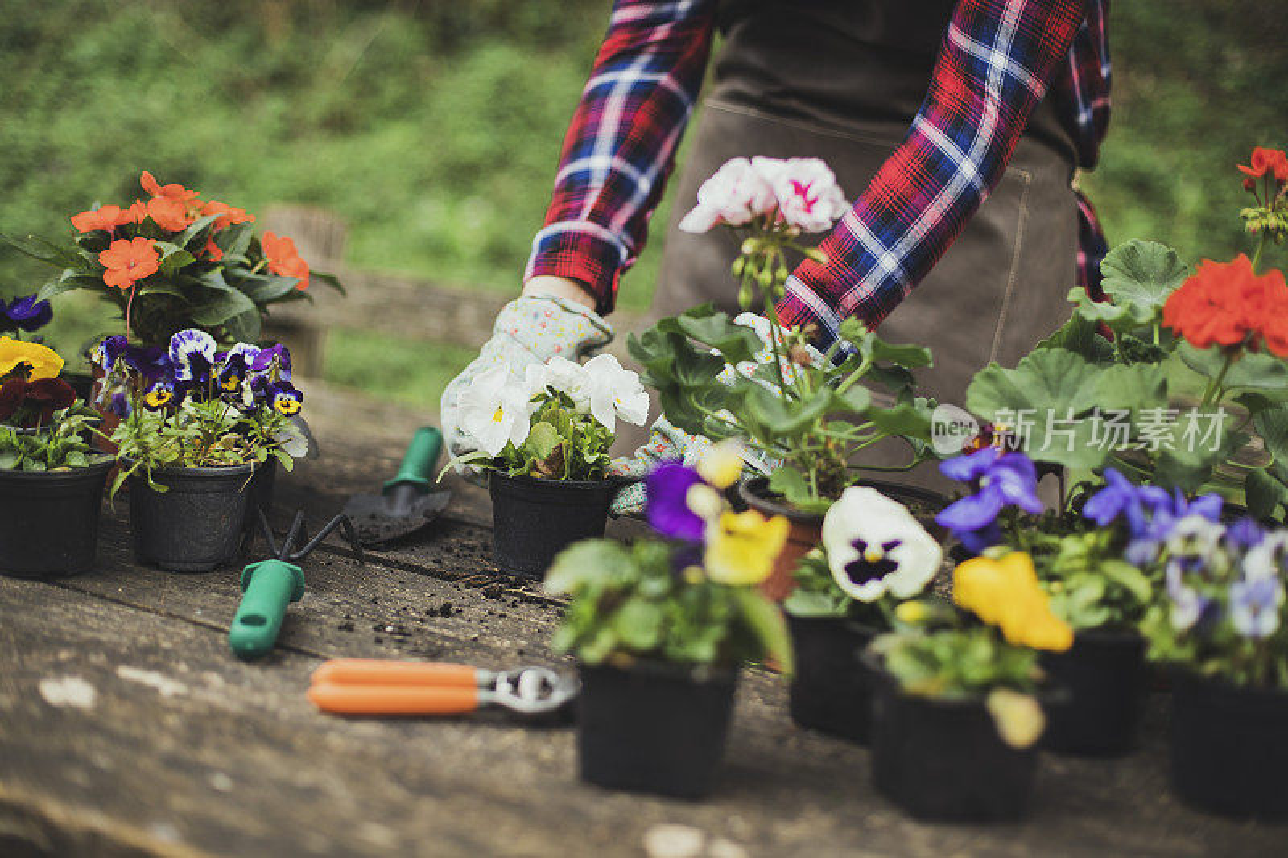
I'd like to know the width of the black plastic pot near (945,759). about 97 millimetres
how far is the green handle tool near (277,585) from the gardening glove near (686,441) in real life about 340 millimetres
